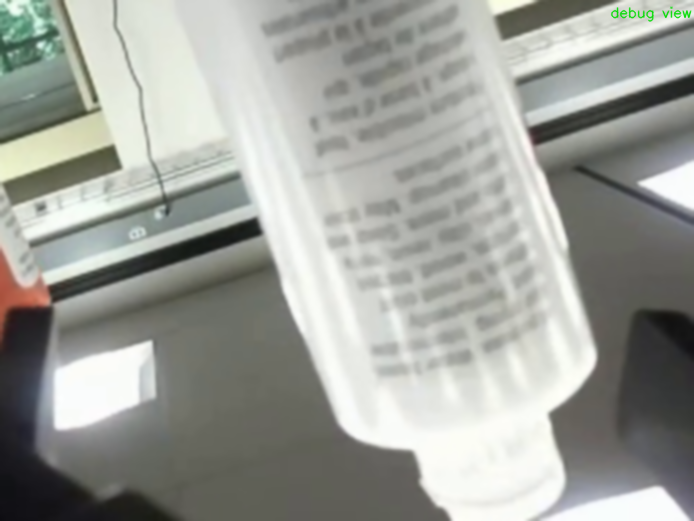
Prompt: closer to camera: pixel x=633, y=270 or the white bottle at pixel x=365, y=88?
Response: That would be the white bottle at pixel x=365, y=88.

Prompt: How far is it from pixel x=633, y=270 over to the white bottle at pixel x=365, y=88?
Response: Looks like 350 cm.

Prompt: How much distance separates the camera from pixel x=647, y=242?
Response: Pixel x=647, y=242 sits about 371 cm away.

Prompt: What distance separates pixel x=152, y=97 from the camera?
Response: The camera is 393 cm from pixel x=152, y=97.

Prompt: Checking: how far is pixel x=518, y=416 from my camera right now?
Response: Depth: 19 cm.

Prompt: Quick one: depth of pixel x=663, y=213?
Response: Looks like 390 cm.

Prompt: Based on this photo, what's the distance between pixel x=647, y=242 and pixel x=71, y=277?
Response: I get 218 cm.

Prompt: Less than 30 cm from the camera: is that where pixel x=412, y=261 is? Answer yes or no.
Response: Yes

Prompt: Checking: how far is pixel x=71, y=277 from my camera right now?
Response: 421 cm from the camera.

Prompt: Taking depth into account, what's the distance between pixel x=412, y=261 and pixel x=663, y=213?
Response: Estimated: 388 cm.

